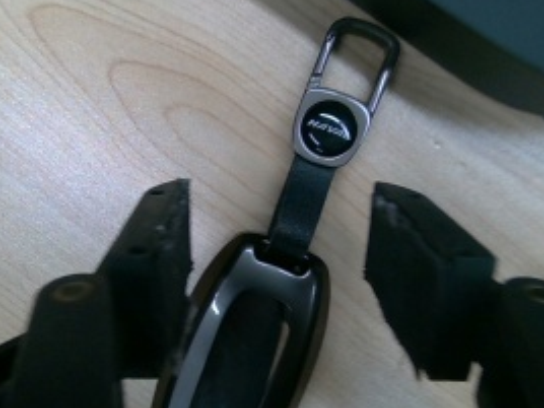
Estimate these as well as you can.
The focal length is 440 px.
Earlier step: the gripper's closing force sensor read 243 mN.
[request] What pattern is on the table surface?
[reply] Curved wood grain
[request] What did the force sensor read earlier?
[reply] The force sensor read 243 mN.
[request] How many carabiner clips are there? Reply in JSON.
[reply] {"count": 1}
[request] how far apart the point at (437, 220) and the car key seen at (246, 358)
[reply] 67 mm
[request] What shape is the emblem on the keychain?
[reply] Round
